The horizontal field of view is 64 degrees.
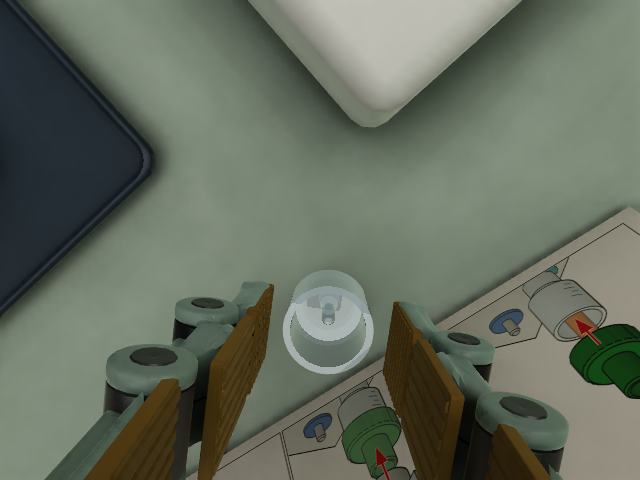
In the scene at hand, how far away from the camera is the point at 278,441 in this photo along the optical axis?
0.266 m

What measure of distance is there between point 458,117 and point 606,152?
7.6 cm

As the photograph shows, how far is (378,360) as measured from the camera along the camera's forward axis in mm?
269

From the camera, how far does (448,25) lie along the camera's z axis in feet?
0.552

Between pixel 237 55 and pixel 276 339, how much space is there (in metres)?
0.147

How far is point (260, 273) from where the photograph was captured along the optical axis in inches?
10.63

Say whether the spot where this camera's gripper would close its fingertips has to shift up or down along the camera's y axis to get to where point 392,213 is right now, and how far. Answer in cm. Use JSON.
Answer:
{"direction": "up", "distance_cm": 5.5}

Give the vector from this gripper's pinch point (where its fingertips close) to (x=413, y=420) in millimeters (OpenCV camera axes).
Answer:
(26, 15, -36)

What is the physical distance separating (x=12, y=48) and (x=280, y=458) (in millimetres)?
243

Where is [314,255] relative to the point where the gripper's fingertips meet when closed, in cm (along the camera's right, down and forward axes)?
(-0.6, -3.3, 7.2)

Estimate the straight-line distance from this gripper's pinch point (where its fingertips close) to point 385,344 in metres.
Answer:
0.085

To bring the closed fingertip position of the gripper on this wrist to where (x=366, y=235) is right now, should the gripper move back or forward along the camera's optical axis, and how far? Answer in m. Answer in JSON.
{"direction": "forward", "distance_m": 0.070}

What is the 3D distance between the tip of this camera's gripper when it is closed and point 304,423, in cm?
8.9

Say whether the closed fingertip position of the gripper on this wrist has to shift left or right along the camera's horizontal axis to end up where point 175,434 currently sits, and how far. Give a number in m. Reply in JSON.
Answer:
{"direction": "left", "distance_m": 0.036}

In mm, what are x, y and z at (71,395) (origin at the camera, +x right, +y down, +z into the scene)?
(-136, 85, 282)

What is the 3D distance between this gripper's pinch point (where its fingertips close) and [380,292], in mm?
80

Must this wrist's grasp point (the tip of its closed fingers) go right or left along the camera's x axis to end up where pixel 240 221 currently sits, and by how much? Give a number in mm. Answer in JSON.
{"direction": "left", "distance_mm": 45}

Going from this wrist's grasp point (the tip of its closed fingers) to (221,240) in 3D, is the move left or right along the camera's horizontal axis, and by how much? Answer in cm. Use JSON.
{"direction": "left", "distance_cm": 5.5}

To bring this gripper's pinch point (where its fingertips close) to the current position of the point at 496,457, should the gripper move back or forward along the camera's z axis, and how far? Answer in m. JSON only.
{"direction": "back", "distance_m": 0.082}

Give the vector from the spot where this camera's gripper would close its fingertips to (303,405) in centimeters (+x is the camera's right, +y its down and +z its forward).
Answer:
(-1.2, 4.9, 8.3)
